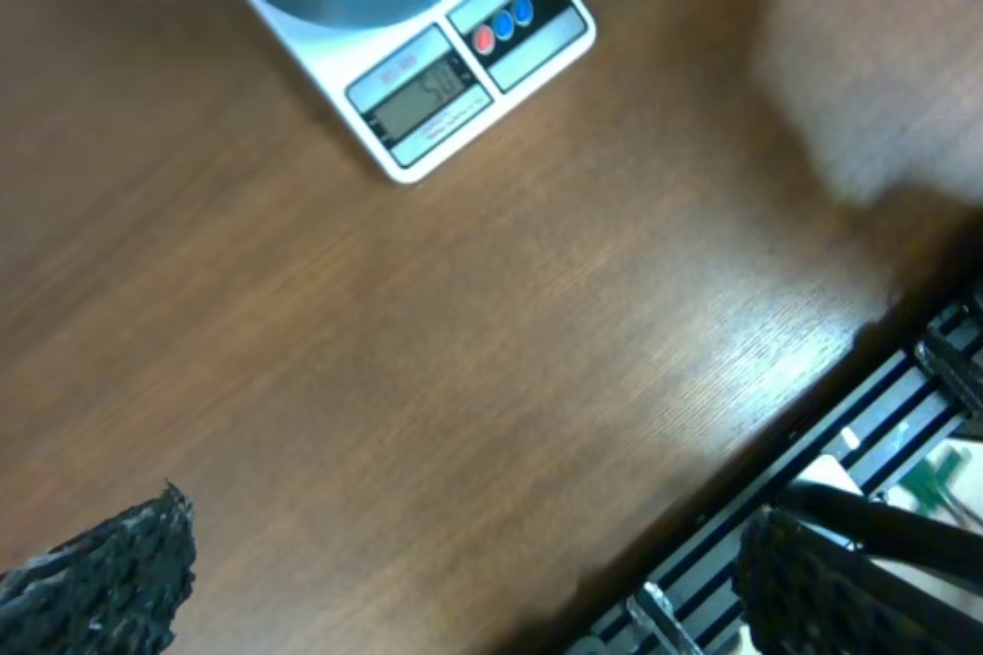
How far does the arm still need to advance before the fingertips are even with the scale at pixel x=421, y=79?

approx. 288 mm

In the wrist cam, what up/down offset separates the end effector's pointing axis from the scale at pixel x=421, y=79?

up by 52 mm

